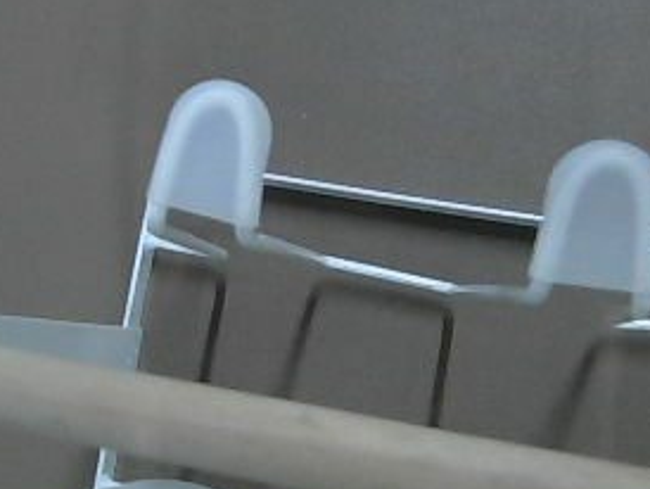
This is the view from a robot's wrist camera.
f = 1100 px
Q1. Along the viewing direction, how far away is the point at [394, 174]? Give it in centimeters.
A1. Roughly 34.9 centimeters.

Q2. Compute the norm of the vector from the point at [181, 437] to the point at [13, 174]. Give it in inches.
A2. Roughly 8.5 inches.

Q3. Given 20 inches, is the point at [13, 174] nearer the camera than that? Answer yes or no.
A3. Yes.

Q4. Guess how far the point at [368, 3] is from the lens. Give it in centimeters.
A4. Roughly 35.7 centimeters.

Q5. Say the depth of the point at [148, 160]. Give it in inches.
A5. Roughly 14.1 inches.

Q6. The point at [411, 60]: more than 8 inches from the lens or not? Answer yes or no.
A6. Yes.

